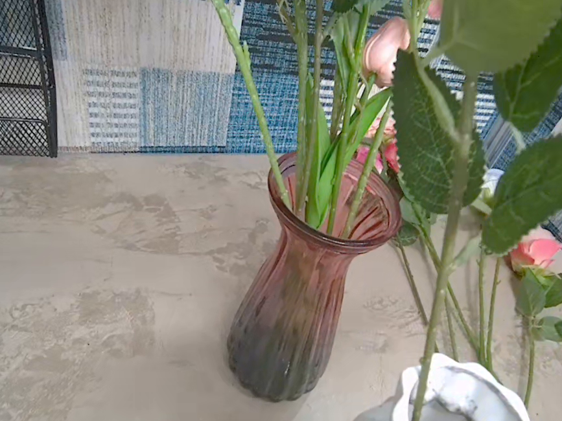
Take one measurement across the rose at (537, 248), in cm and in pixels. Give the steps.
True size ≈ 7.1 cm
Edges: (517, 271), (551, 235)
Apparent size = √((551 − 517)² + (271 − 235)²) = 50 px
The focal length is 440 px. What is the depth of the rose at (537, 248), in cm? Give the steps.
Distance from the camera = focal length × true size / apparent size = 440 × 7.1 / 50 = 62.5 cm
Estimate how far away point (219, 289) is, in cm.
50.4
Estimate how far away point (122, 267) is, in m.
0.489
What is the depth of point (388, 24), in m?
0.293
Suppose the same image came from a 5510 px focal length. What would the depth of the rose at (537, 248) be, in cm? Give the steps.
Distance from the camera = focal length × true size / apparent size = 5510 × 7.1 / 50 = 782.4 cm
